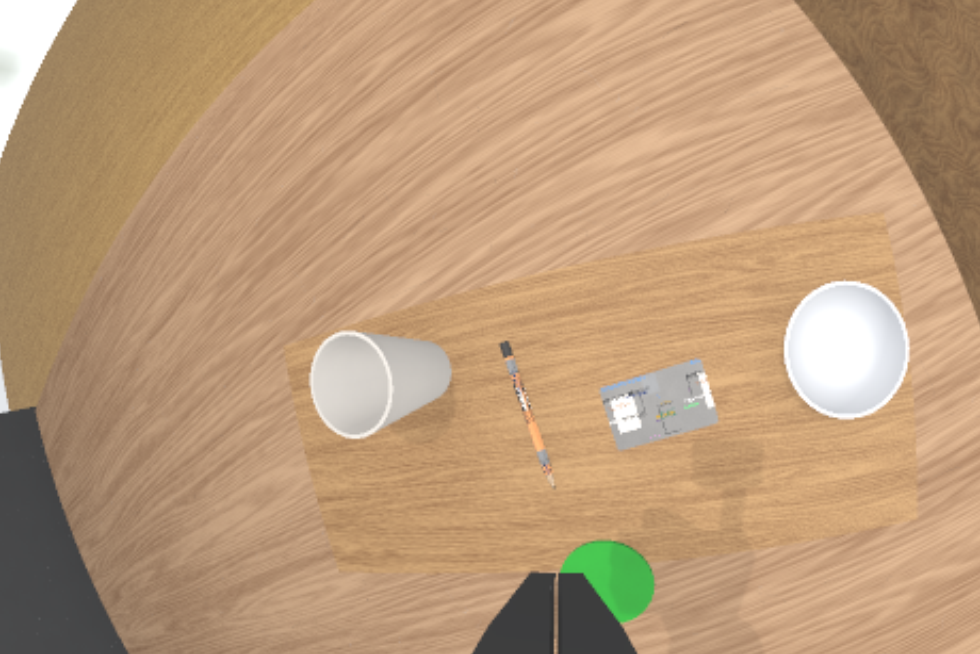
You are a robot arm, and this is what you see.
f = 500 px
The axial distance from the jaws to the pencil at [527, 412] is 26.8 cm.
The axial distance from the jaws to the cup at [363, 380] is 26.4 cm.
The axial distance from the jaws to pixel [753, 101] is 31.0 cm.
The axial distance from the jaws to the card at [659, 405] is 25.2 cm.
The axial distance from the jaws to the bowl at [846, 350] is 22.8 cm.
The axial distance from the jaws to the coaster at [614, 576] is 21.0 cm.
